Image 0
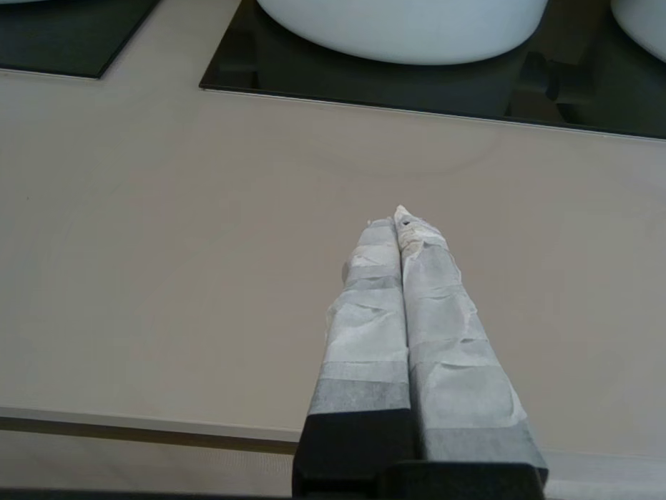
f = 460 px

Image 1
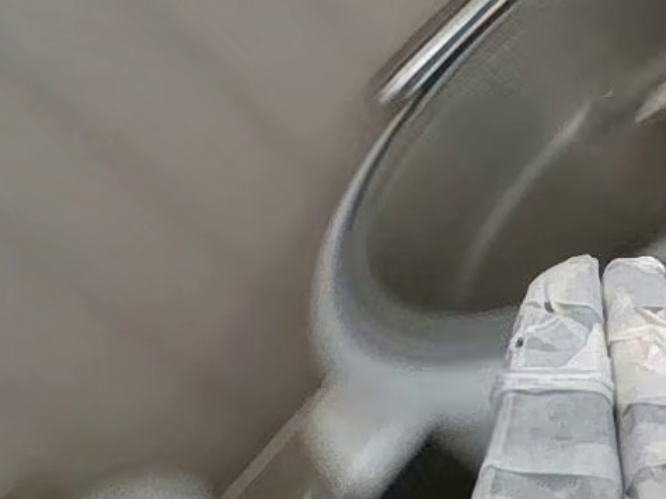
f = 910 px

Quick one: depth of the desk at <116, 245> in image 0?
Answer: It's roughly 27.5 cm from the lens.
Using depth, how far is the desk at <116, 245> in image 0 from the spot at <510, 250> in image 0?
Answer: Around 23.4 cm, point to point.
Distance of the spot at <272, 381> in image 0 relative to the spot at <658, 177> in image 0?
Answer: Somewhere around 30.0 cm.
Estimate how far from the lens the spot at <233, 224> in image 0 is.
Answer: Roughly 28.4 cm.
